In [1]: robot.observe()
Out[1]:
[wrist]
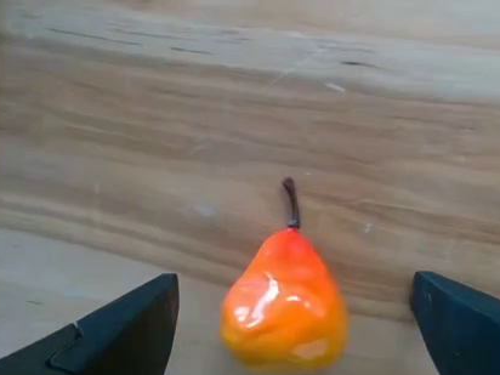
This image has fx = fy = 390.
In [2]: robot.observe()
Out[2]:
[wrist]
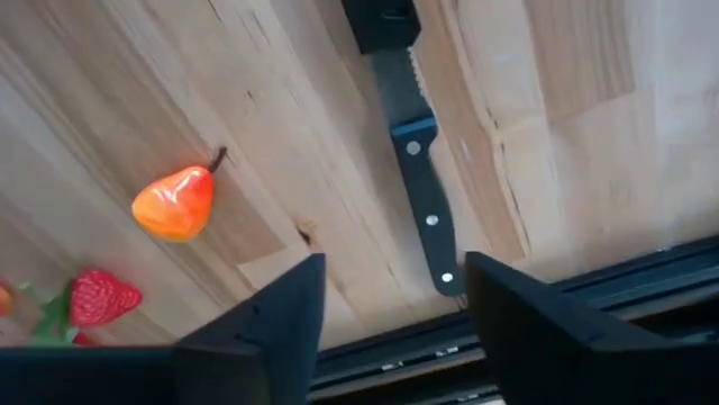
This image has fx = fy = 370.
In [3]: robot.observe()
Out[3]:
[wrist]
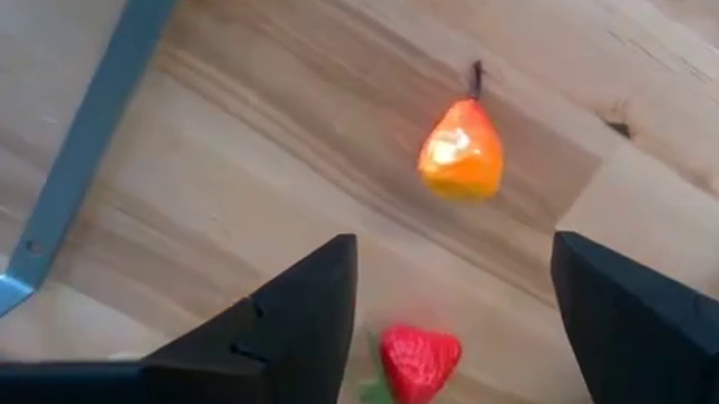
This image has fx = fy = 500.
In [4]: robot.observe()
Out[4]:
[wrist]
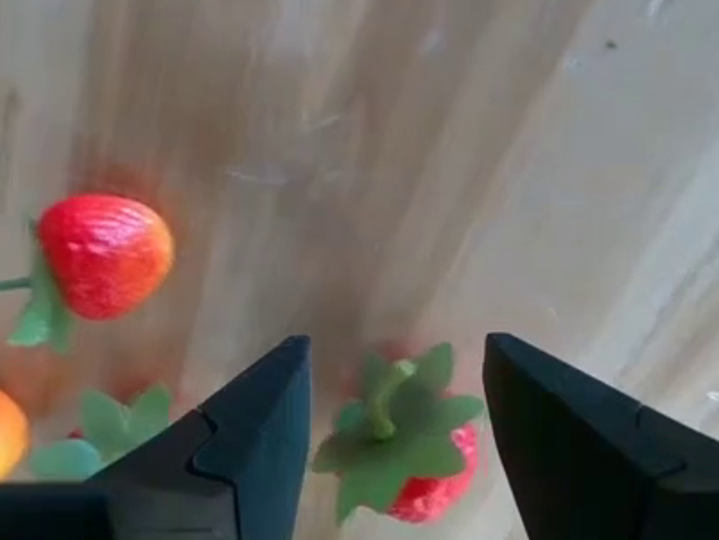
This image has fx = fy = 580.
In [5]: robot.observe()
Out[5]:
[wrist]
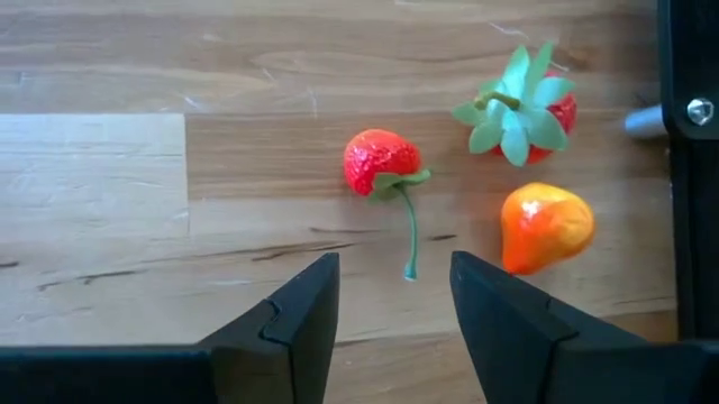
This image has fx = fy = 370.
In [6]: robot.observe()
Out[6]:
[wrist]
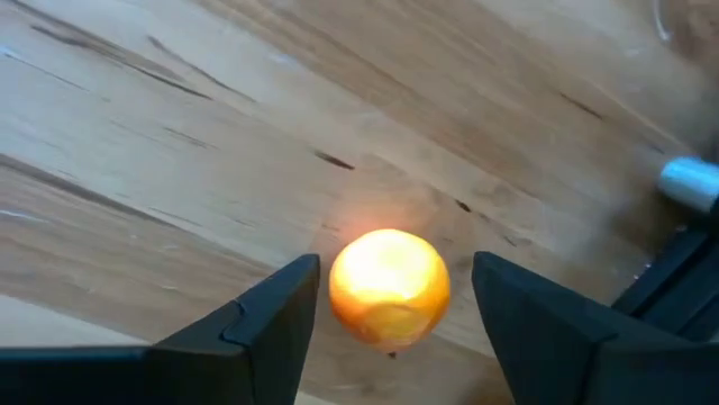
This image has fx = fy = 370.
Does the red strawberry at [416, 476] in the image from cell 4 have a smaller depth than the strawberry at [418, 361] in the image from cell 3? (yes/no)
Yes

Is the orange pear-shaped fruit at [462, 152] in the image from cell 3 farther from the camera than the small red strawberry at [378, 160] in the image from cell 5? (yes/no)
Yes

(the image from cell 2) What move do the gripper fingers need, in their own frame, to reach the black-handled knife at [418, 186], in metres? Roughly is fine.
Right 0.01 m, up 0.01 m, forward 0.06 m

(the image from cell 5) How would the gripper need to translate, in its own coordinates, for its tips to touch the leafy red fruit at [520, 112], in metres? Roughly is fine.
Right 0.04 m, up 0.04 m, forward 0.03 m

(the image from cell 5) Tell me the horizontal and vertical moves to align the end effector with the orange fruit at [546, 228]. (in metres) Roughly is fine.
Right 0.05 m, up 0.00 m

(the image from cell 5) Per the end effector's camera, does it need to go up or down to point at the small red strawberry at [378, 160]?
Up

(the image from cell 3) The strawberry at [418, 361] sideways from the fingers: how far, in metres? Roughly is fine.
Left 0.01 m

